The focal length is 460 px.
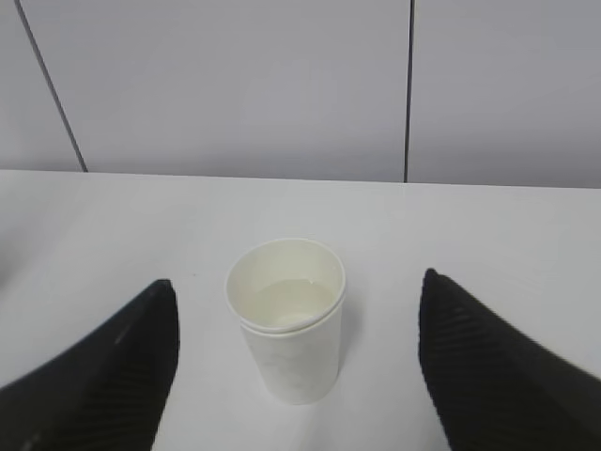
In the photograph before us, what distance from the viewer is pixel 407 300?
36.5 centimetres

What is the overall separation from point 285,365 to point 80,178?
441 mm

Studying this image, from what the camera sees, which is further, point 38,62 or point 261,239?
point 38,62

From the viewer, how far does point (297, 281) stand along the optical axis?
1.011 feet

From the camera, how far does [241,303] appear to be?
28.2 cm

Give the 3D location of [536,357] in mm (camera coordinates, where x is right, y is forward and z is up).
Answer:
(41, 81, -26)

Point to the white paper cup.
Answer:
(286,320)

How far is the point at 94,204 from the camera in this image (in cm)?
53.1

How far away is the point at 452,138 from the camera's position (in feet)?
1.653

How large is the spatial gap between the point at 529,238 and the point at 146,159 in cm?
44.8

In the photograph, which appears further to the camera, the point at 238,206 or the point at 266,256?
the point at 238,206

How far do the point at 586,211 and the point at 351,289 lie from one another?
9.22 inches

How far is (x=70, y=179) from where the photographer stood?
58.6 centimetres

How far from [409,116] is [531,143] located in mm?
132

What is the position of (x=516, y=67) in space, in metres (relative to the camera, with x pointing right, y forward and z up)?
(0.207, 0.449, 0.136)

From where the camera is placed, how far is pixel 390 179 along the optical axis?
54.6 cm

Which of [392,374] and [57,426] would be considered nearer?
[57,426]

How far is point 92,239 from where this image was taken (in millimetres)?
476
